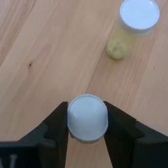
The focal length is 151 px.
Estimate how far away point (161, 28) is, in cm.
15.4
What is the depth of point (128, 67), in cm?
14.7
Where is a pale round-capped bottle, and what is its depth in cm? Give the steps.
Location: (86, 116)
Edge pixels: (87, 94), (87, 142)
Apparent size = 142 - 94 = 48 px
True size ≈ 2.7 cm
Distance = focal length · true size / apparent size = 151 · 2.7 / 48 = 8.5 cm
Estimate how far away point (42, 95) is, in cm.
14.6
